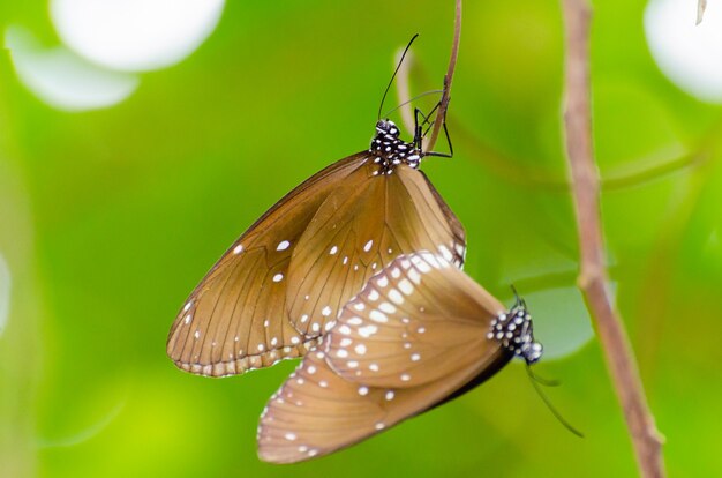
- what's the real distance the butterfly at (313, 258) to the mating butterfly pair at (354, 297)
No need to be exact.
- Approx. 2 centimeters.
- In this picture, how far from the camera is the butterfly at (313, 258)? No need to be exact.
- Approx. 20 centimeters.
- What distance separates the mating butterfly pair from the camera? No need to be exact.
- Approx. 18 centimeters.
